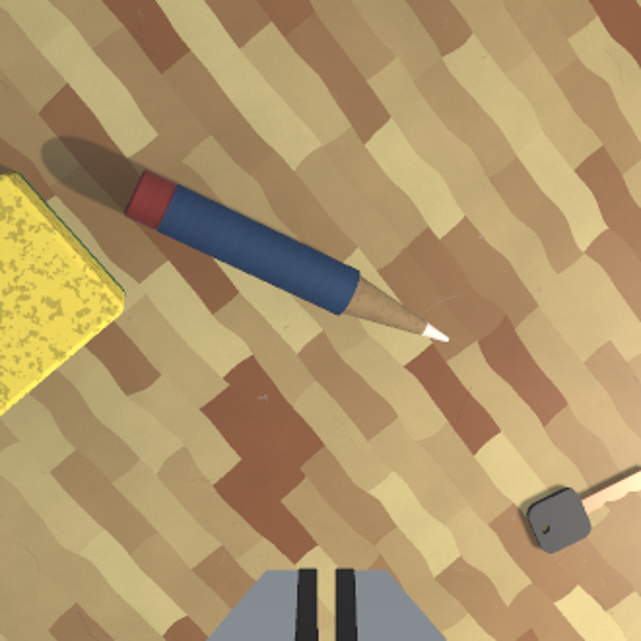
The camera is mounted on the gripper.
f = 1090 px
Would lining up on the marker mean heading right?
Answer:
No
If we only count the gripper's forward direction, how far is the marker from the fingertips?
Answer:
Around 290mm
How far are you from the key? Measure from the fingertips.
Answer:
Around 363mm
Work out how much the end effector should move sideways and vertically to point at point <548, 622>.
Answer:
Right by 94mm, then down by 221mm
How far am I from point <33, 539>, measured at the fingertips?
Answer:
Around 337mm
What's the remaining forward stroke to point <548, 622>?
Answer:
Around 294mm
